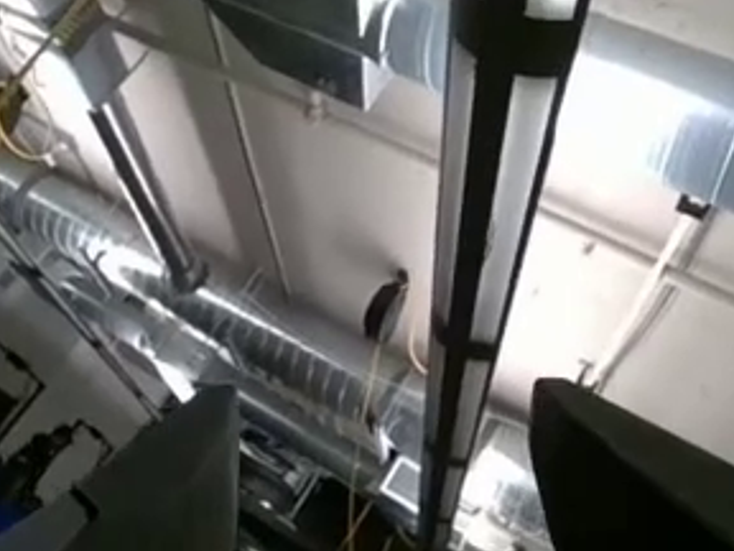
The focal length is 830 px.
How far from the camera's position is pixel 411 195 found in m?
3.770

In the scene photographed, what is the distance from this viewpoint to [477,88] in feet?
4.535

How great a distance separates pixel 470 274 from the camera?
6.430 feet

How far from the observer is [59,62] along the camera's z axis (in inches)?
139.35

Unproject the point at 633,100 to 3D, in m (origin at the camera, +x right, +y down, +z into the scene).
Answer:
(0.599, -0.397, 1.909)

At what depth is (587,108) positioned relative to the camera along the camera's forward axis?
1987 mm

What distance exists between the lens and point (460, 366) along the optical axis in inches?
99.14

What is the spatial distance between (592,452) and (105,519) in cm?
5.0

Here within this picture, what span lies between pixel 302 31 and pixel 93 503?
227.6cm

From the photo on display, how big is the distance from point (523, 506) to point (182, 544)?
5.303 metres

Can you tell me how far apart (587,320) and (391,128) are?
125.9 cm

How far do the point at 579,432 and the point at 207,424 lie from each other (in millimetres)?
40

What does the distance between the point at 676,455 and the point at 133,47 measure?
412.5 cm

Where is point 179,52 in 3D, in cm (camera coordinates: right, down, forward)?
(-87.1, -103.0, 373.2)

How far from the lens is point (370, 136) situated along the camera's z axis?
354.5cm

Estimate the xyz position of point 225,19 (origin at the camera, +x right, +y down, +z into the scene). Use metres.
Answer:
(-0.417, -0.747, 2.366)

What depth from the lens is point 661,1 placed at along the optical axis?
2.135 meters

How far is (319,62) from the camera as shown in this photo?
232.0 centimetres
